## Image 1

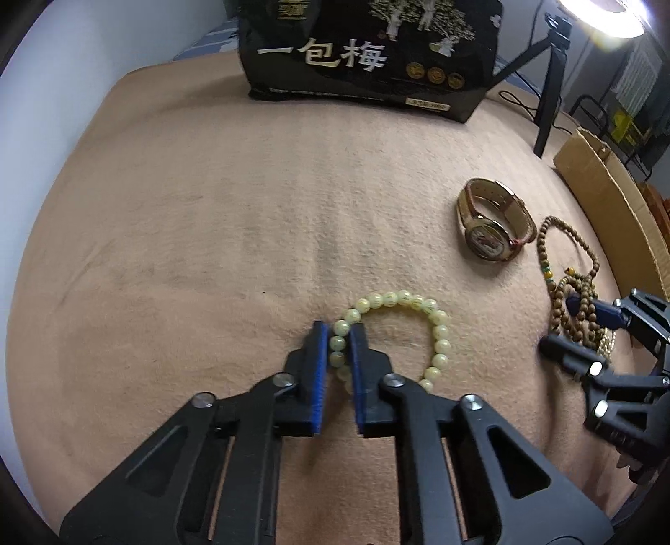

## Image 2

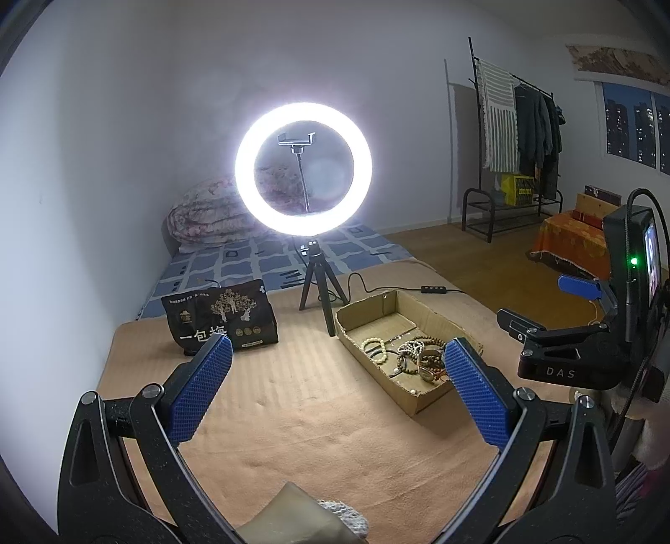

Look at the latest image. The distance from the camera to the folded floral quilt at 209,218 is 44.4 inches.
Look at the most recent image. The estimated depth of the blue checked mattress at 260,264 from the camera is 37.9 inches.
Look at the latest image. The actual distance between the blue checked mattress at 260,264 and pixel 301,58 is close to 56.2 inches.
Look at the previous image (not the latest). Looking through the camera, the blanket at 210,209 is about 5.7 inches away.
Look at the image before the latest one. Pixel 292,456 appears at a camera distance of 3.7 inches.
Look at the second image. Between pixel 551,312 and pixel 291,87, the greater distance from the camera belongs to pixel 291,87.
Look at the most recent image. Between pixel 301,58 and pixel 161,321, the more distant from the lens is pixel 301,58.
